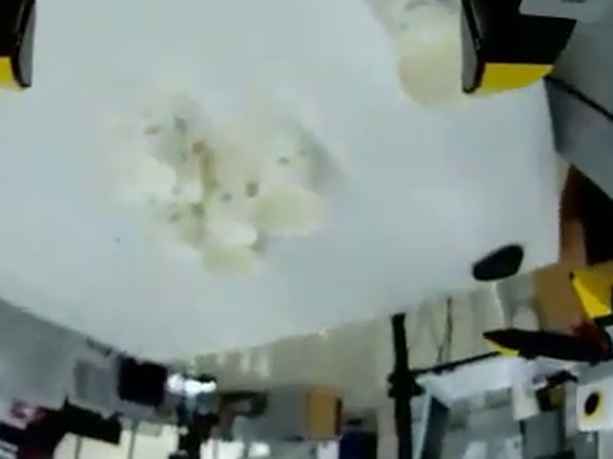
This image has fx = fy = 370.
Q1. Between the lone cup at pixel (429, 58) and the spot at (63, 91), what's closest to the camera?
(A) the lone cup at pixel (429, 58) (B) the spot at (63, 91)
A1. A

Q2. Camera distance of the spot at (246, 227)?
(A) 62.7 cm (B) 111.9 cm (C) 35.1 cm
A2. C

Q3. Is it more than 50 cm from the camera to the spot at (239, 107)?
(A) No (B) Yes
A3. A

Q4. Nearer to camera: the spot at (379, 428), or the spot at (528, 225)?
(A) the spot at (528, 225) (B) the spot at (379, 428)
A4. A

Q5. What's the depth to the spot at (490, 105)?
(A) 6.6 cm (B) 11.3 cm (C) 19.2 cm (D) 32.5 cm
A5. D

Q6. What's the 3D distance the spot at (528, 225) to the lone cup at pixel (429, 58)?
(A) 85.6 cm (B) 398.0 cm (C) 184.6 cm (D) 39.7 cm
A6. D

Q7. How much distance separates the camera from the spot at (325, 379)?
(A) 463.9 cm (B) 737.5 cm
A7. A

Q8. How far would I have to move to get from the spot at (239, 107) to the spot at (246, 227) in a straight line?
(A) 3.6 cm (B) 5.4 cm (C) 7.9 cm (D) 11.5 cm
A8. D

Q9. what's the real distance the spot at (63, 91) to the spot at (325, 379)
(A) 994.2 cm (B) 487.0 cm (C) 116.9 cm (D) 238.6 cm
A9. B

